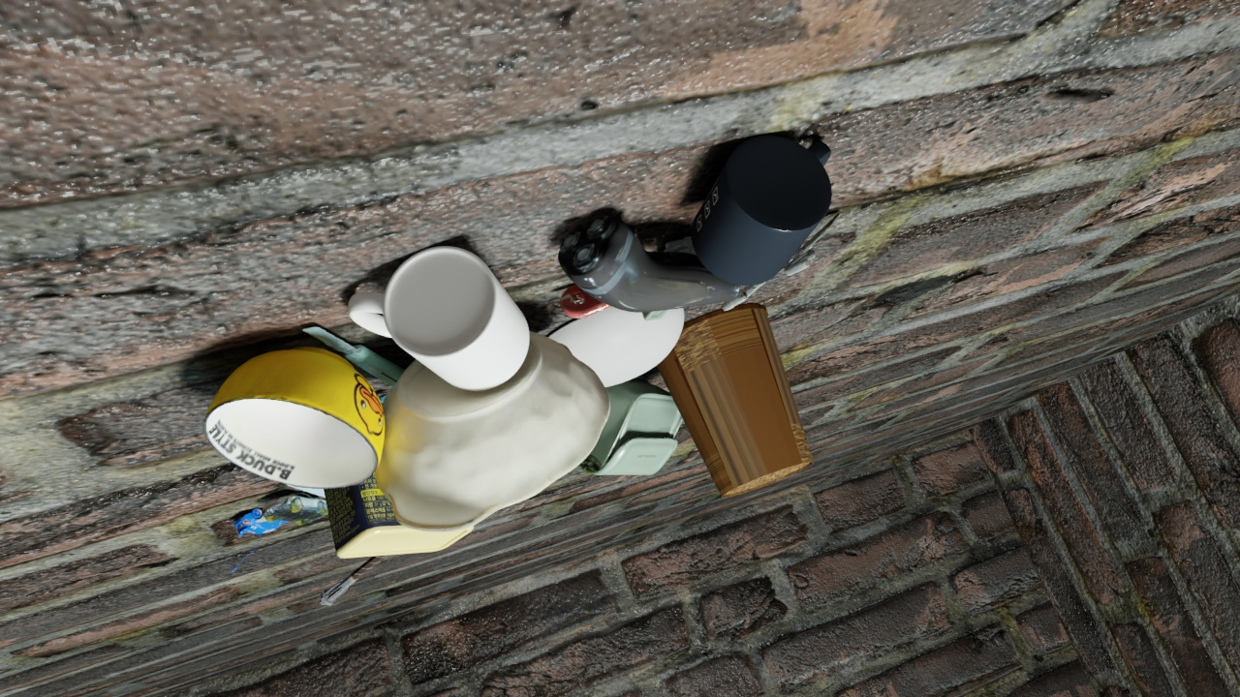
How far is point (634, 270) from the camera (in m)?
0.601
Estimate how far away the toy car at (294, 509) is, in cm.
98.4
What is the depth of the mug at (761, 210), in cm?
60.2
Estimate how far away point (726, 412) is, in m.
0.856
